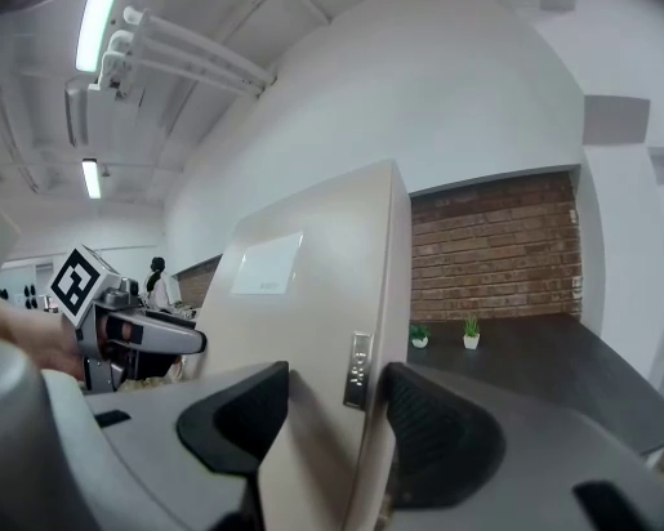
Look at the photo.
is the camera less than 3000 mm away from pixel (312, 146)
True or false? Answer: True.
is the camera less than 900 mm away from pixel (316, 174)
True or false? Answer: False.
is the camera less than 400 mm away from pixel (330, 188)
True or false? Answer: True.
is the camera less than 500 mm away from pixel (341, 114)
True or false? Answer: False.
is the camera less than 40 mm away from pixel (253, 405)
True or false? Answer: False.
